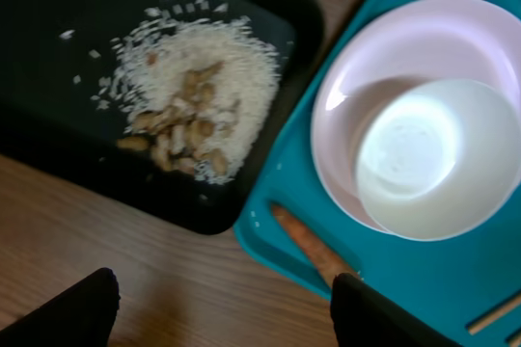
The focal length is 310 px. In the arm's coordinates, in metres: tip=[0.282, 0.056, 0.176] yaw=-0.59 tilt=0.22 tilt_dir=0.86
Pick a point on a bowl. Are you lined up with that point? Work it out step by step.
Bowl: at (442, 158)
Going straight down, the gripper lands at: (219, 166)
Error right in the image ≈ 0.194 m
Error up in the image ≈ 0.007 m
Image right, in the arm's axes = (cos(yaw), sin(yaw)) = (cos(-0.59), sin(-0.59)) = (0.831, -0.556)
Image up, in the arm's axes = (-sin(yaw), cos(yaw)) = (0.556, 0.831)
Move = error right · image right + error up · image up = 0.194 · (0.831, -0.556) + 0.007 · (0.556, 0.831) = (0.165, -0.102) m
Target = tip + move = (0.282, 0.056) + (0.165, -0.102) = (0.447, -0.046) m
Length of the move = √(0.165² + (-0.102)²) = 0.194 m
Lined up (within 0.02 m)? 0.194 ≥ 0.02, so no
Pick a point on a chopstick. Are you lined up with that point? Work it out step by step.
Chopstick: at (482, 322)
Going straight down, the gripper lands at: (219, 166)
Error right in the image ≈ 0.267 m
Error up in the image ≈ -0.162 m
Image right, in the arm's axes = (cos(yaw), sin(yaw)) = (cos(-0.59), sin(-0.59)) = (0.831, -0.556)
Image up, in the arm's axes = (-sin(yaw), cos(yaw)) = (0.556, 0.831)
Move = error right · image right + error up · image up = 0.267 · (0.831, -0.556) + (-0.162) · (0.556, 0.831) = (0.132, -0.283) m
Target = tip + move = (0.282, 0.056) + (0.132, -0.283) = (0.414, -0.227) m
Length of the move = √(0.132² + (-0.283)²) = 0.312 m
Lined up (within 0.02 m)? 0.312 ≥ 0.02, so no
